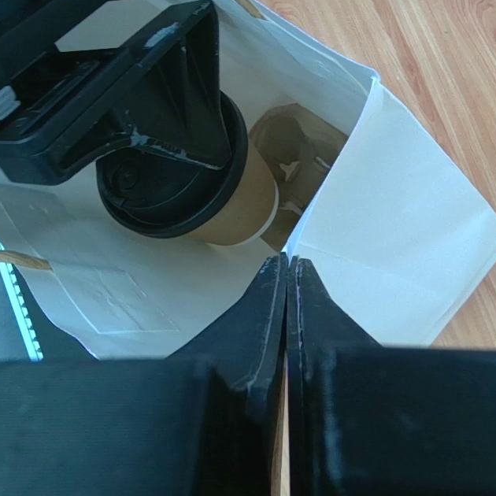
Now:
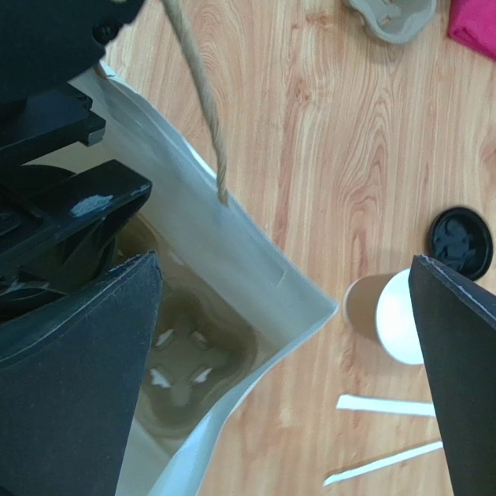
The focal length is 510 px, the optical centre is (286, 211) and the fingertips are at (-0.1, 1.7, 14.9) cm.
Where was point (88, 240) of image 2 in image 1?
[192, 89]
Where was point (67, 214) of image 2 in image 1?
[141, 49]
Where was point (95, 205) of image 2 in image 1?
[164, 33]
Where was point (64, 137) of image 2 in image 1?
out of view
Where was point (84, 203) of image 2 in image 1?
[154, 37]
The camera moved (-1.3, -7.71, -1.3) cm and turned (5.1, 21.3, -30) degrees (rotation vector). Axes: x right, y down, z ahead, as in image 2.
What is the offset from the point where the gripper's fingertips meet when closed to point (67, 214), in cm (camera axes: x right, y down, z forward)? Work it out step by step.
Match in image 1: (141, 49)
Lens distortion: small
Without the rotation = (141, 49) rotated by (-5.1, -21.3, 30) degrees = (31, -34)
Disparity in y = -34 - 214 = -248 px
Pixels from centre = -34 - 211 = -245 px
Depth = (focal length * move down - pixels from centre * move ahead) / disparity = (510 * (-7.71) - (-245) * (-1.3)) / (-248) = (-3932.1 - 318.5) / (-248) = -4250.6 / (-248) = 17.1 cm
Right of the camera = (x - centre x) * depth / focal length = (67 - 286) * 17.1 / 510 = -7.3 cm
Down from the camera = (y - centre y) * depth / focal length = (214 - 211) * 17.1 / 510 = 0.1 cm
Offset = (right, down, depth) - fingertips = (-7.3, 0.1, 17.1) - (-0.1, 1.7, 14.9) = (-7.2, -1.6, 2.2) cm
Between the fingers? no
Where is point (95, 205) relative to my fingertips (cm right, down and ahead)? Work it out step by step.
Match in image 1: (164, 33)
Lens distortion: small
Without the rotation = (164, 33) rotated by (-5.1, -21.3, 30) degrees = (65, -31)
Disparity in y = -31 - 205 = -236 px
Pixels from centre = -31 - 211 = -242 px
Depth = (focal length * move down - pixels from centre * move ahead) / disparity = (510 * (-7.71) - (-242) * (-1.3)) / (-236) = (-3932.1 - 314.6) / (-236) = -4246.7 / (-236) = 18.0 cm
Right of the camera = (x - centre x) * depth / focal length = (95 - 286) * 18.0 / 510 = -6.7 cm
Down from the camera = (y - centre y) * depth / focal length = (205 - 211) * 18.0 / 510 = -0.2 cm
Offset = (right, down, depth) - fingertips = (-6.7, -0.2, 18.0) - (-0.1, 1.7, 14.9) = (-6.6, -1.9, 3.1) cm
Between the fingers? no
